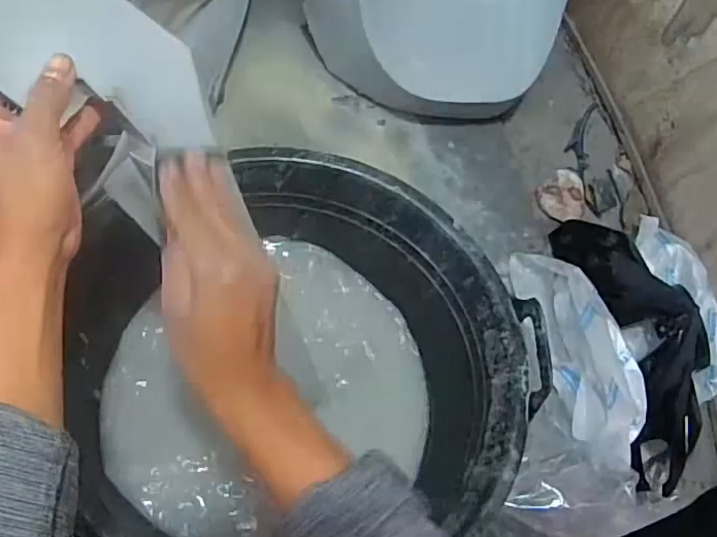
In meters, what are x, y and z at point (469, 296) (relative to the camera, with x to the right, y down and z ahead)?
(0.114, 0.029, 0.644)

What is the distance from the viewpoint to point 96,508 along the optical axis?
0.493m

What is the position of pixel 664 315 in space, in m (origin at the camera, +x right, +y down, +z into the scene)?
(0.405, 0.064, 0.759)

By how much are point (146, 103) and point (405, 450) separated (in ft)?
1.515

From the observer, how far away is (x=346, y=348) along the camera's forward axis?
0.699m

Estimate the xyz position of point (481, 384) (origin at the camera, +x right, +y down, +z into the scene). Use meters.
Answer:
(0.128, 0.116, 0.631)

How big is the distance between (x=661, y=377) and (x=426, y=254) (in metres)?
0.378

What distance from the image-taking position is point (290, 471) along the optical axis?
353 mm

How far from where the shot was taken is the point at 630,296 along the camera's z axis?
30.79 inches

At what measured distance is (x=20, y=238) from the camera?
0.277 meters

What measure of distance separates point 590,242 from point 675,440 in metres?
0.298

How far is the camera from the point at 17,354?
269 mm

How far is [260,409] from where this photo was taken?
358 mm

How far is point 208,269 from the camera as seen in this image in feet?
1.164

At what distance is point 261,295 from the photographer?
36.8 centimetres
